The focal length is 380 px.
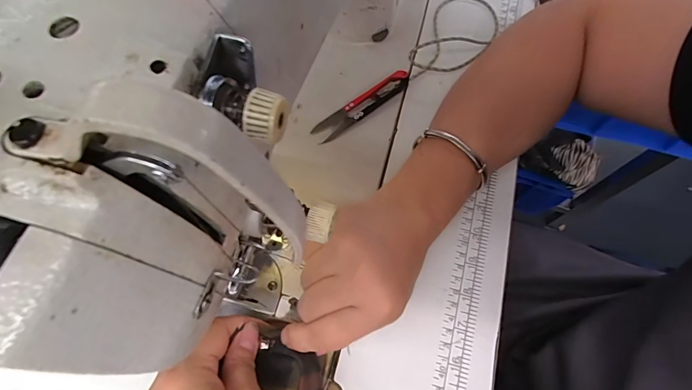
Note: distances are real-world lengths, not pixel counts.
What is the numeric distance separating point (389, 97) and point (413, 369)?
236 millimetres

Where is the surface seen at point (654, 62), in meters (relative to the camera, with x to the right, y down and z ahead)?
(0.218, -0.094, 0.266)

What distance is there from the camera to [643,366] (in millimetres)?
261

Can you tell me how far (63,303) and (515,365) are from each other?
0.46 metres

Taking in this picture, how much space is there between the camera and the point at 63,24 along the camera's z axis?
102mm

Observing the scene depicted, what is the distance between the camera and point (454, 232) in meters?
0.31

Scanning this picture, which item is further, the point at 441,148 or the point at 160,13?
the point at 441,148

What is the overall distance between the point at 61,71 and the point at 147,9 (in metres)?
0.03

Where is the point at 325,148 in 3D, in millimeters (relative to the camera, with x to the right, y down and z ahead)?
(-18, -42, 341)

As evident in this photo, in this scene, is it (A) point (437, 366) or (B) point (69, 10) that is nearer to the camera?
(B) point (69, 10)

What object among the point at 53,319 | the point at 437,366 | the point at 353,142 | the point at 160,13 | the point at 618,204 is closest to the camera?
the point at 53,319

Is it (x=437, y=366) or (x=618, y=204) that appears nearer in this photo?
(x=437, y=366)

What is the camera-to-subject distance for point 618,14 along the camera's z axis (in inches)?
10.79

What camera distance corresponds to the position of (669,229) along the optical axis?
95.2 centimetres

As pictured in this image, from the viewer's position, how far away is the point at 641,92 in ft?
0.90

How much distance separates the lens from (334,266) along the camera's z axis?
0.747 feet

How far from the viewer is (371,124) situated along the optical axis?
0.35 meters

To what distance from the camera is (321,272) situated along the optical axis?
0.23m

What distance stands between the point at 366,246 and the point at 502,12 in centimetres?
31.9

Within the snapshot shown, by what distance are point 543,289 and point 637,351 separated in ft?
0.57

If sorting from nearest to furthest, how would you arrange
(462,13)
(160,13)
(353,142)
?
(160,13) → (353,142) → (462,13)

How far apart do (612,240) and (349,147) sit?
3.235 ft

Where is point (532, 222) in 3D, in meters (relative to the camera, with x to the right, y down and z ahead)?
(0.512, 0.075, 1.034)
